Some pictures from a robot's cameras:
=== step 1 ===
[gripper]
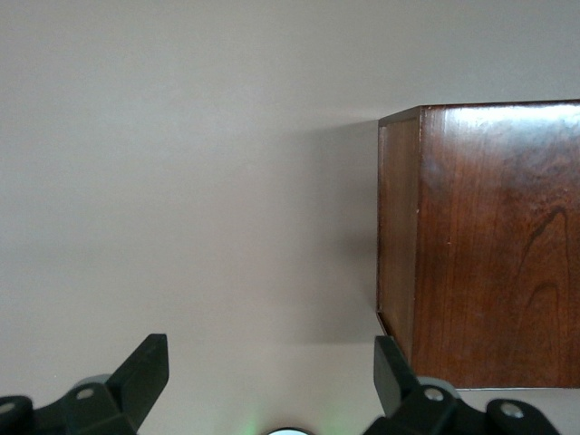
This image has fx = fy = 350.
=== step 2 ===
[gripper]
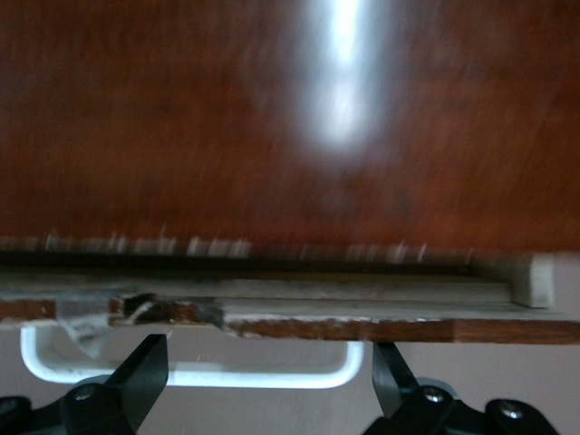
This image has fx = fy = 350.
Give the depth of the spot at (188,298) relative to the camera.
Along the camera's viewing axis, the spot at (188,298) is 12.1 centimeters out.

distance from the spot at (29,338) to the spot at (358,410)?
Between the spot at (29,338) and the spot at (358,410), the distance is 26.7 centimeters.

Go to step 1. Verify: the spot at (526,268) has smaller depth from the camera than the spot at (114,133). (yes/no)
yes

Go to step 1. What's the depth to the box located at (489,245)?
From the lens, the box located at (489,245) is about 39.7 centimeters away.

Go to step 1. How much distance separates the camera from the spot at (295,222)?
The image puts the spot at (295,222) at a depth of 62.0 centimeters.

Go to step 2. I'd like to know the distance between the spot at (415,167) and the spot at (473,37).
The Euclidean distance from the spot at (415,167) to the spot at (473,37) measures 5.1 centimeters.

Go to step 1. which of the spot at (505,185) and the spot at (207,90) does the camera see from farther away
Between the spot at (505,185) and the spot at (207,90), the object deeper in the scene is the spot at (207,90).

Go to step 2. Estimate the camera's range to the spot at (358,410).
The camera sees the spot at (358,410) at a depth of 32.0 centimeters.

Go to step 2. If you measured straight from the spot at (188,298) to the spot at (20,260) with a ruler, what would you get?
The distance separating the spot at (188,298) and the spot at (20,260) is roughly 7.4 centimeters.

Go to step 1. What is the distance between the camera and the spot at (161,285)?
The distance between the lens and the spot at (161,285) is 65.3 centimeters.

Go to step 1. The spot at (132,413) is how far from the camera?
The camera depth at the spot at (132,413) is 12.4 centimeters.

